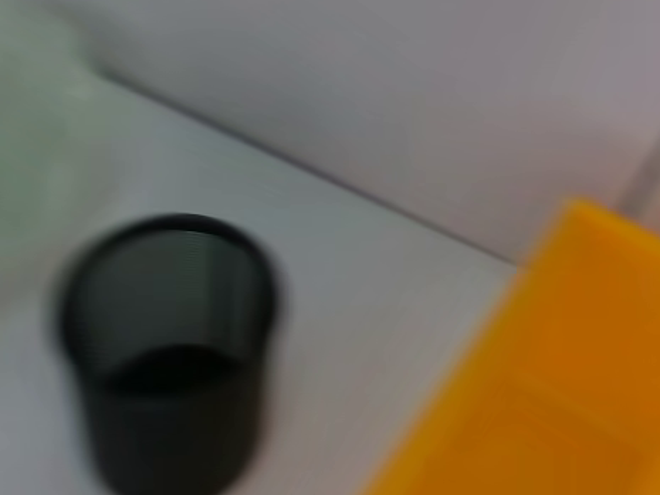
What's the range from the camera to the spot at [183, 206], in centimeters? A rough figure will do.
About 48 centimeters.
how far apart the spot at [118, 325] and the spot at [334, 475]
Report lengths in centimeters. A rough figure will do.
About 12 centimeters.
What is the depth value of the spot at [334, 475], in centimeters? A rough figure will do.
About 39 centimeters.
I wonder if the spot at [232, 256] is further away from the camera than the spot at [426, 53].
No.
Checking: how far is the spot at [222, 214] from my camera right now, in centimeters? A rough figure will do.
About 48 centimeters.
Range to the spot at [388, 406], in centimeters? A rough figure will do.
About 41 centimeters.
From the camera, how far is the spot at [118, 325], in centimeters? A rough figure will do.
About 37 centimeters.
Estimate the true distance between the spot at [388, 406] and the spot at [426, 53]. Report lengths in centimeters. A rough figure will do.
About 17 centimeters.
